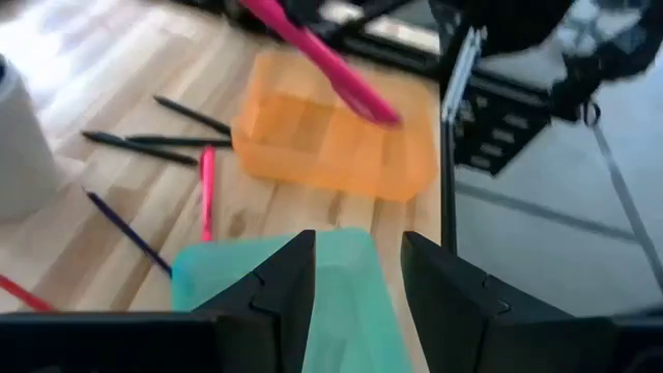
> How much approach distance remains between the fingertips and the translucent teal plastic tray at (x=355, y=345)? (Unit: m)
0.171 metres
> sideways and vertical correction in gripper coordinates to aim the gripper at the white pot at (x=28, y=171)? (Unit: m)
left by 0.303 metres, then down by 0.037 metres
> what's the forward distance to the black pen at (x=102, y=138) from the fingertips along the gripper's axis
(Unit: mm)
316 millimetres
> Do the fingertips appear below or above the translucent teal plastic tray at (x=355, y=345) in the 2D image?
above
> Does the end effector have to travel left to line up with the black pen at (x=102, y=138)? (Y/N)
Y
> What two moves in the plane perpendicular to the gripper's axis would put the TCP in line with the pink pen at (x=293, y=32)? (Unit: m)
left by 0.039 metres, then up by 0.078 metres
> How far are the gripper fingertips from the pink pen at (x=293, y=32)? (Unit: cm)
18.1 centimetres
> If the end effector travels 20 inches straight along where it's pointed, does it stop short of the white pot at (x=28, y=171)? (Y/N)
N
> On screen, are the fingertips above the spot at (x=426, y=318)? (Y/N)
Y
